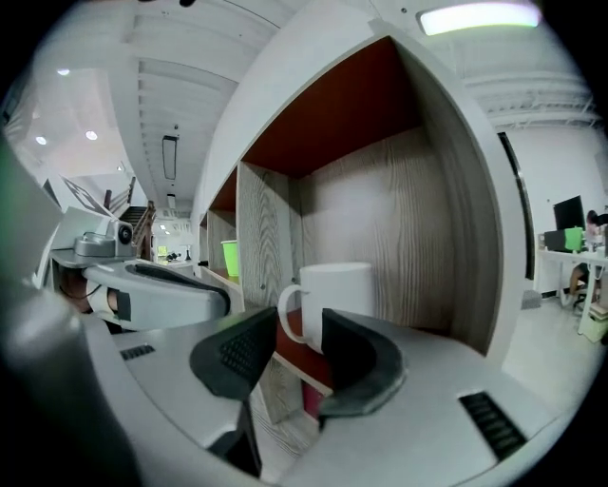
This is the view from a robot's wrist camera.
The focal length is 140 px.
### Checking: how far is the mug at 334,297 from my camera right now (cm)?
12.4

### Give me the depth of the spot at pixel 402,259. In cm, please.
16.3

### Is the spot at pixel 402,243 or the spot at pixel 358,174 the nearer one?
spot at pixel 402,243

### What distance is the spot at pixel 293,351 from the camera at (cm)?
14.0

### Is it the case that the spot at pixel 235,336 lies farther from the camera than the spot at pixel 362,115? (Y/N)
N.

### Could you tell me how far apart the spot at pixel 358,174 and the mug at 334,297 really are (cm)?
18.3

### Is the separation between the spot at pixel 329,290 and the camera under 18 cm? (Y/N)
Y.

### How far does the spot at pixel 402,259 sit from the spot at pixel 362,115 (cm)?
18.4

